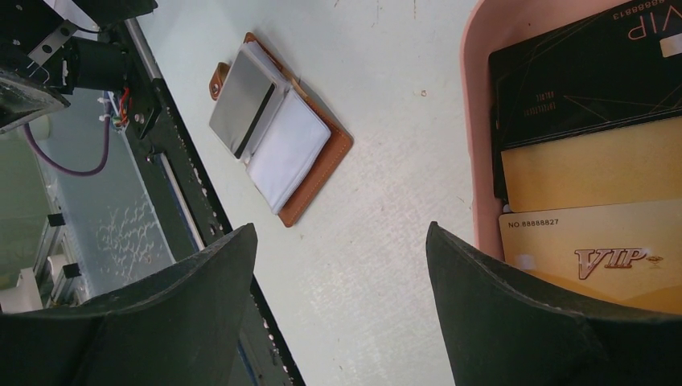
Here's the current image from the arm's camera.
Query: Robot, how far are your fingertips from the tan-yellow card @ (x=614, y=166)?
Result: Close to 13.4 centimeters.
